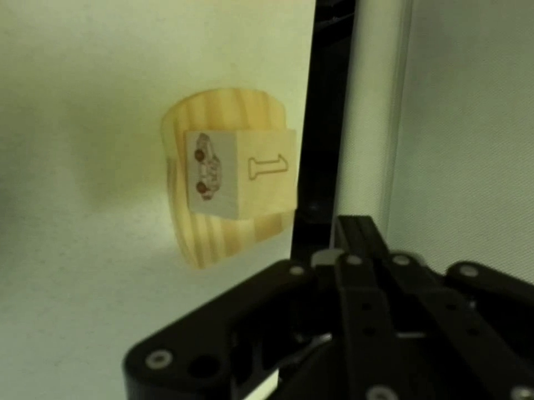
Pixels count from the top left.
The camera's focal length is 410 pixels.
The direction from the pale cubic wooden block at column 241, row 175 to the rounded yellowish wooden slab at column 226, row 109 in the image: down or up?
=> Up.
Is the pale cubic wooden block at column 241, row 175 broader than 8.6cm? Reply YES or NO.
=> NO.
